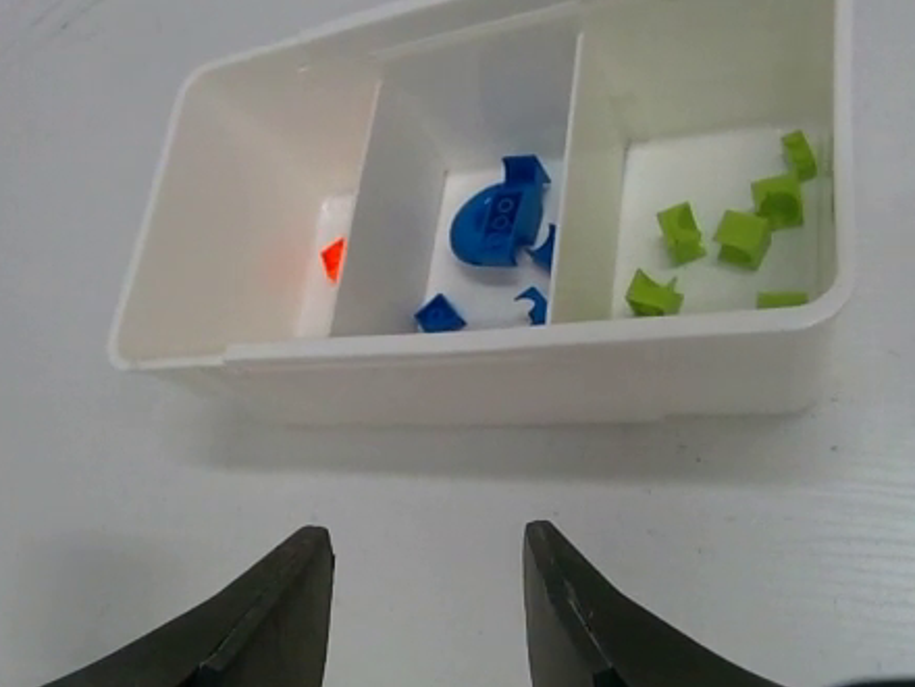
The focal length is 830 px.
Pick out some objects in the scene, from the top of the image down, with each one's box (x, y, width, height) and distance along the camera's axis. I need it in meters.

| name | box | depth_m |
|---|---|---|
| small green block | [782, 131, 35, 50] | 0.299 |
| small blue block | [449, 156, 102, 110] | 0.338 |
| small green block | [751, 173, 54, 56] | 0.294 |
| blue round object | [449, 183, 71, 83] | 0.345 |
| small green block | [657, 202, 48, 62] | 0.306 |
| small green block | [715, 210, 57, 61] | 0.294 |
| small green block | [626, 269, 58, 47] | 0.304 |
| small blue block | [414, 294, 52, 39] | 0.352 |

